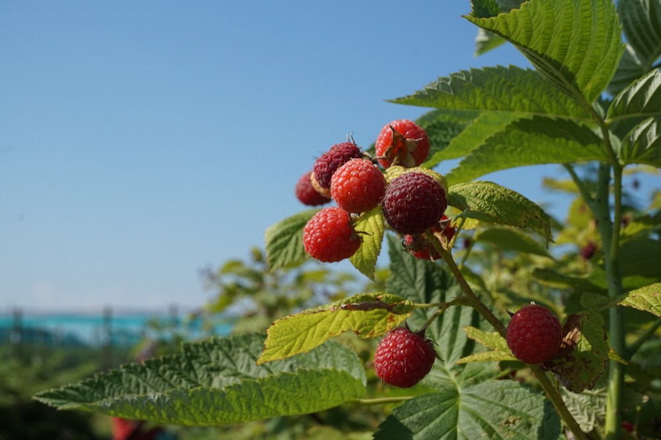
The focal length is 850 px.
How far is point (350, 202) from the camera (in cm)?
25.1
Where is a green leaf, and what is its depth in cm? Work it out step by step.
Pixel: (217, 385)
Edges: (35, 396), (363, 374)
Span in pixels = sqrt((363 - 35)^2 + (396 - 374)^2) = 329 px
Real span: about 11.3 cm
Distance = focal length * real span / span in pixels = 850 * 11.3 / 329 = 29.2 cm
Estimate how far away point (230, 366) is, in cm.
32.2
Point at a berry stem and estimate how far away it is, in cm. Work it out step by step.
Pixel: (465, 286)
Edges: (427, 230), (504, 336)
Span in pixels = sqrt((504 - 427)^2 + (336 - 230)^2) = 131 px
Real span: about 3.8 cm
Distance = focal length * real span / span in pixels = 850 * 3.8 / 131 = 24.7 cm
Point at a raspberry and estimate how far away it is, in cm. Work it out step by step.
Pixel: (414, 203)
Edges: (385, 219), (442, 187)
Span in pixels = sqrt((442 - 385)^2 + (219 - 187)^2) = 65 px
Real span: about 1.8 cm
Distance = focal length * real span / span in pixels = 850 * 1.8 / 65 = 23.5 cm
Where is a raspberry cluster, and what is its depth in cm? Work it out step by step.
Pixel: (372, 191)
Edges: (305, 228), (427, 168)
Span in pixels = sqrt((427 - 305)^2 + (228 - 168)^2) = 136 px
Real span: about 4.1 cm
Distance = focal length * real span / span in pixels = 850 * 4.1 / 136 = 25.6 cm
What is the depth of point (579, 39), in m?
0.275
